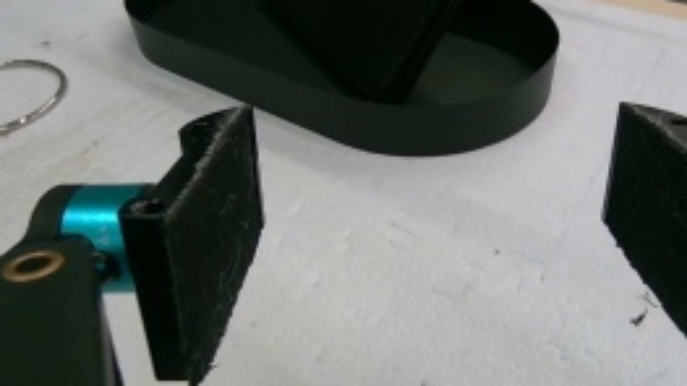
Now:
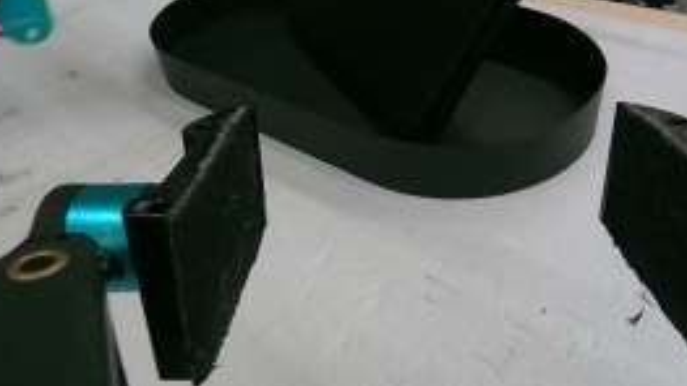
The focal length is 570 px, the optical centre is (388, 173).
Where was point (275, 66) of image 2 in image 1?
[248, 38]
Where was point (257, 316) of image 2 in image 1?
hidden
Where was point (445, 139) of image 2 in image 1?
[410, 104]
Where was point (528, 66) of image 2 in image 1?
[489, 39]
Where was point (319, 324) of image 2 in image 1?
[293, 266]
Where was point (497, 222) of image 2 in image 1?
[457, 177]
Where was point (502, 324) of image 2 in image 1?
[460, 264]
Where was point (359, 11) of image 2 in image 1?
out of view
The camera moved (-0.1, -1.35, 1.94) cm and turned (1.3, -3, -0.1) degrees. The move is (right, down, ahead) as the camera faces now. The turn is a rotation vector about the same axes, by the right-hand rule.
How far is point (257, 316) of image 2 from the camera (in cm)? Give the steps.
In image 1: hidden, so can't triangulate
Depth ≈ 21.5 cm
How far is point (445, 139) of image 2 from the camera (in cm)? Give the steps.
In image 1: (410, 104)
Lens distortion: small
Without the rotation = (410, 104) rotated by (-1.3, 3, 0.1) degrees = (440, 117)
Shift in y = 117 - 139 = -22 px
Pixels from centre = 117 - 173 = -56 px
Depth = (focal length * move down - pixels from centre * move ahead) / shift = (570 * (-1.35) - (-56) * 1.94) / (-22) = (-769.5 - (-108.64)) / (-22) = -660.86 / (-22) = 30.0 cm
